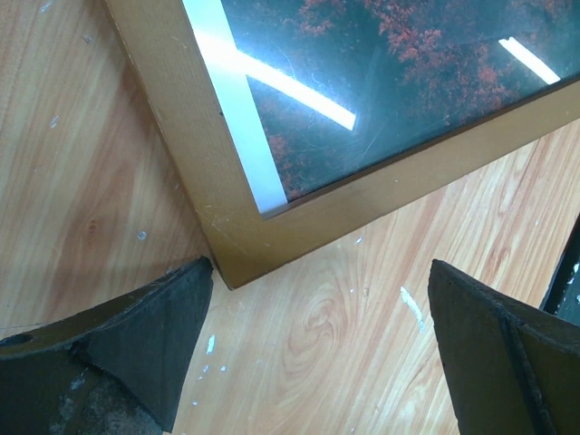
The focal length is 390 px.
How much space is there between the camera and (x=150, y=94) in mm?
125

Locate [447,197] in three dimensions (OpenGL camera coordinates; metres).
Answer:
(0.081, 0.011, -0.196)

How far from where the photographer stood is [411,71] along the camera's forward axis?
16.5 cm

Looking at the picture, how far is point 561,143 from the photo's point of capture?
22.3 cm

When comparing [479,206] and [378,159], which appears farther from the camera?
[479,206]

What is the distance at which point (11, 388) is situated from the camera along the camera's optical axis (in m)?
0.057

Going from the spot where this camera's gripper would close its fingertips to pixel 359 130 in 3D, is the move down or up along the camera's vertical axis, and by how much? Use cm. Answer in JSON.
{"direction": "up", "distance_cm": 5.5}

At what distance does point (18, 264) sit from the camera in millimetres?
131

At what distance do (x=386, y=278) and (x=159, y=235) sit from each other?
10.9cm

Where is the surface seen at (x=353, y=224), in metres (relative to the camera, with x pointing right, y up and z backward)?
(0.028, -0.003, -0.166)

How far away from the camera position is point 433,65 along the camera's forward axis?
0.168 meters

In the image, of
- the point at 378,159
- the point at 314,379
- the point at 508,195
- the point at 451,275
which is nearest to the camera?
the point at 451,275

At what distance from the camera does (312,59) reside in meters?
0.147

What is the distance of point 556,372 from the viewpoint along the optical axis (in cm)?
6.6

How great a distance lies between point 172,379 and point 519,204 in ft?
0.676

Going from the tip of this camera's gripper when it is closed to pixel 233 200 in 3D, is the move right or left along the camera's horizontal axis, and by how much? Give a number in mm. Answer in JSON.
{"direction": "left", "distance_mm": 30}

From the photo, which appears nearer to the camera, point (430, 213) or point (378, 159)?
point (378, 159)

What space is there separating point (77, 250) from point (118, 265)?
0.046ft

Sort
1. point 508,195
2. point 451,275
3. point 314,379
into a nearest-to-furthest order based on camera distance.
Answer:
point 451,275, point 314,379, point 508,195

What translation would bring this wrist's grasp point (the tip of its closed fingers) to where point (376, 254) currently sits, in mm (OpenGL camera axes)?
(32, 1, -38)

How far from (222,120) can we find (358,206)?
0.066 meters

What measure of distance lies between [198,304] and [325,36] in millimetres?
109

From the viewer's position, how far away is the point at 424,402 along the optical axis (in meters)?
0.226

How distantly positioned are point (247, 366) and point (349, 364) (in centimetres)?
5.4

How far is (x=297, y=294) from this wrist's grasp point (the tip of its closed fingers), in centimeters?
3.1

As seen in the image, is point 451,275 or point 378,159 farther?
point 378,159

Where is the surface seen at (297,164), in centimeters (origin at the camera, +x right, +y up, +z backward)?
(0.3, 2.0, -15.1)
